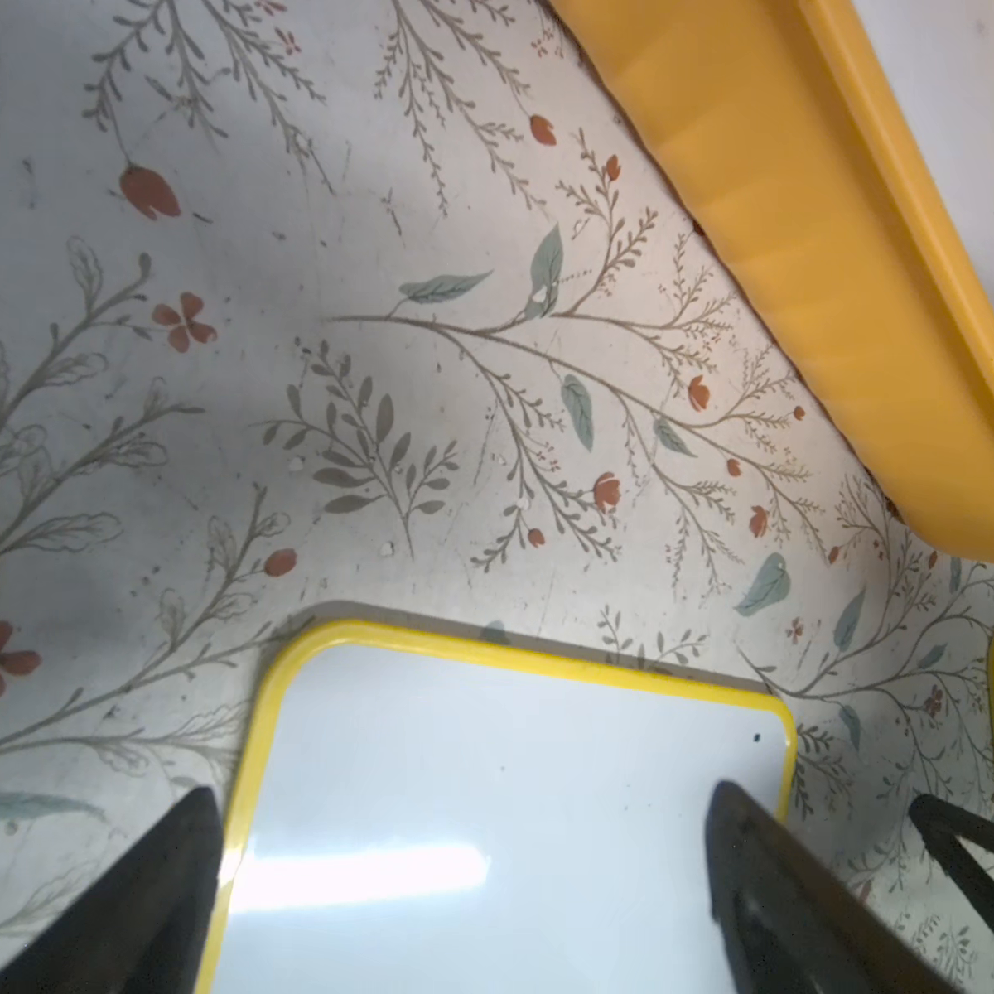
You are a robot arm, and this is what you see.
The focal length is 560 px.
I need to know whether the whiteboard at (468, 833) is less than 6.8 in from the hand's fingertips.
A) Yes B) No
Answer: A
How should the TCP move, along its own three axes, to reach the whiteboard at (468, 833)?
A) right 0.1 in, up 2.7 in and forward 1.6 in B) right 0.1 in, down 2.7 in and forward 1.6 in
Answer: B
